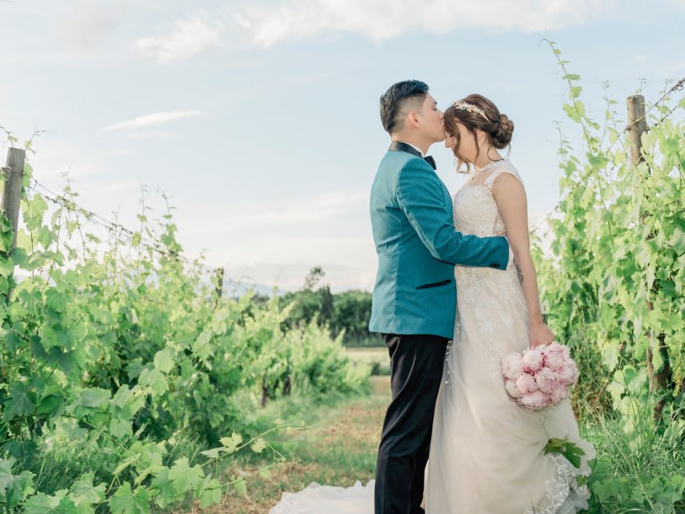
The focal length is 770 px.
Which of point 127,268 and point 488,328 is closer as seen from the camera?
point 488,328

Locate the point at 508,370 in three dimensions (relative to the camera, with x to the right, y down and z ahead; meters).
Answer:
(0.74, 0.51, 3.40)

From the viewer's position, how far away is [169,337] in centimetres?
691

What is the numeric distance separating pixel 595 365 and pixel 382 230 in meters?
3.17

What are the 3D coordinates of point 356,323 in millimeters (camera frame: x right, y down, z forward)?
(729, 3153, 37110)

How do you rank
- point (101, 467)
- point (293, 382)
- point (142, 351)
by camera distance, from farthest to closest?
point (293, 382) > point (142, 351) > point (101, 467)

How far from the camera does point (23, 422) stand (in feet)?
15.3

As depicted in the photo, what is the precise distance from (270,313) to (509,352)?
6.32 metres

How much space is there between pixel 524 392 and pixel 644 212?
61.6 inches

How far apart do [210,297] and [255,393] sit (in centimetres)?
497

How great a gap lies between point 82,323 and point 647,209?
333cm

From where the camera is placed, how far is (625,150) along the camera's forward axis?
471 centimetres

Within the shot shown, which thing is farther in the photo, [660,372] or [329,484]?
[329,484]

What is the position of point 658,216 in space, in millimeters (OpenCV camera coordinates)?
(1653, -212, 3890)

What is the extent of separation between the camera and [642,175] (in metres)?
4.10

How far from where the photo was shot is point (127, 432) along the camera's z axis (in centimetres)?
463

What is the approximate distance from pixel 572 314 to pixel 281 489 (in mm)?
2587

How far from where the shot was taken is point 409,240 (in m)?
3.57

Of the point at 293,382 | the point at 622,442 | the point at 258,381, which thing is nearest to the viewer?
the point at 622,442

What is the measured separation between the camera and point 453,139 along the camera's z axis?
3.73 meters

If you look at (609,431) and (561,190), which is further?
(561,190)

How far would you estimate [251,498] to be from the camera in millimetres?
5359

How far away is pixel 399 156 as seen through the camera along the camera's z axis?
3572 millimetres
